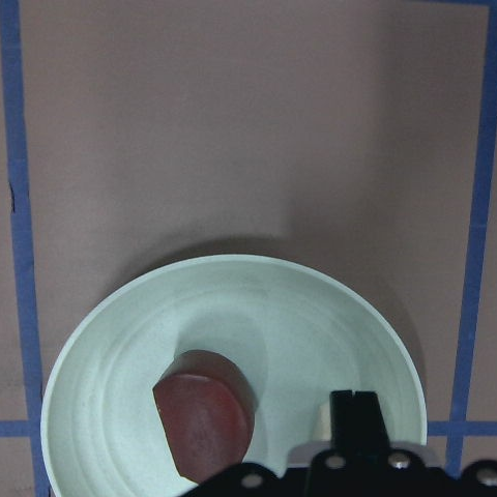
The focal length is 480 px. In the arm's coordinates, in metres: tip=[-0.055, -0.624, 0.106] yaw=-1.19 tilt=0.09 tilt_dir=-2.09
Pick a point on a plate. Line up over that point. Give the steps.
Plate: at (291, 299)
Spot straight below the gripper: (327, 321)
Gap right in the image ≈ -0.019 m
Gap up in the image ≈ 0.013 m
Image right, in the arm's axes = (cos(yaw), sin(yaw)) = (cos(-1.19), sin(-1.19)) = (0.372, -0.928)
Image up, in the arm's axes = (-sin(yaw), cos(yaw)) = (0.928, 0.372)
Move = gap right × image right + gap up × image up = -0.019 × (0.372, -0.928) + 0.013 × (0.928, 0.372) = (0.005, 0.022) m
New position = tip + move = (-0.055, -0.624) + (0.005, 0.022) = (-0.050, -0.602) m
Length of the move = √(0.005² + 0.022²) = 0.023 m
Lined up to begin with (within 0.02 m)? 0.023 ≥ 0.02, so no
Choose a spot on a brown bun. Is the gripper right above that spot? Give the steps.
Brown bun: at (204, 413)
Spot straight below the gripper: (327, 321)
Gap right in the image ≈ -0.063 m
Gap up in the image ≈ -0.033 m
Image right, in the arm's axes = (cos(yaw), sin(yaw)) = (cos(-1.19), sin(-1.19)) = (0.372, -0.928)
Image up, in the arm's axes = (-sin(yaw), cos(yaw)) = (0.928, 0.372)
Move = gap right × image right + gap up × image up = -0.063 × (0.372, -0.928) + (-0.033) × (0.928, 0.372) = (-0.054, 0.046) m
New position = tip + move = (-0.055, -0.624) + (-0.054, 0.046) = (-0.109, -0.578) m
Length of the move = √((-0.054)² + 0.046²) = 0.071 m
Lined up (within 0.02 m)? 0.071 ≥ 0.02, so no
